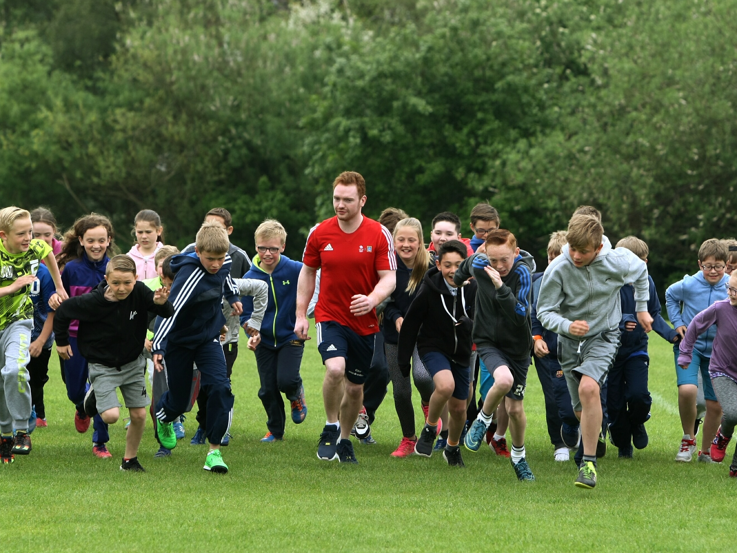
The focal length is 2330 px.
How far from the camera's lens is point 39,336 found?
64.3 feet

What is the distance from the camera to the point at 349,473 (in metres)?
18.2

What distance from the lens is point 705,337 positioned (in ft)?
64.6

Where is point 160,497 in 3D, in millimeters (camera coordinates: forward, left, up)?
(15949, 1430, -1513)

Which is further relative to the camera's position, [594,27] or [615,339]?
[594,27]

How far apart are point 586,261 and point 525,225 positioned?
193 feet

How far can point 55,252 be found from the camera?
23548 millimetres

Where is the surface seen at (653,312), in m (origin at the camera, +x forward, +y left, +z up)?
(19.76, -2.41, -0.30)

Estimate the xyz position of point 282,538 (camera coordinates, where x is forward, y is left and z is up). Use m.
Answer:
(13.70, 0.51, -1.54)

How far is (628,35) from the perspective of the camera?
2663 inches

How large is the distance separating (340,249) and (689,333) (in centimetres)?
298

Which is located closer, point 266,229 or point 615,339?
point 615,339

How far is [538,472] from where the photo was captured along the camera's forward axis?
1857 centimetres

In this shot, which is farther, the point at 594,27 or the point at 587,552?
the point at 594,27

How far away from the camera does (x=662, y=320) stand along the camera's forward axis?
20.2m

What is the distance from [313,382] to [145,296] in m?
14.9

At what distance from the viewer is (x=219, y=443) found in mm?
18118

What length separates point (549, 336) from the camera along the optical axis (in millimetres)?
20130

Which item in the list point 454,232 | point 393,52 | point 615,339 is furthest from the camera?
point 393,52

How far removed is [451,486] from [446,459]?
200cm

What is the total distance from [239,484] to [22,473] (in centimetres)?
178

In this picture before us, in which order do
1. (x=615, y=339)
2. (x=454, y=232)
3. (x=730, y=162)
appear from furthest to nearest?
(x=730, y=162) > (x=454, y=232) > (x=615, y=339)

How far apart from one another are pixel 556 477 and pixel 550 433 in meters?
2.31
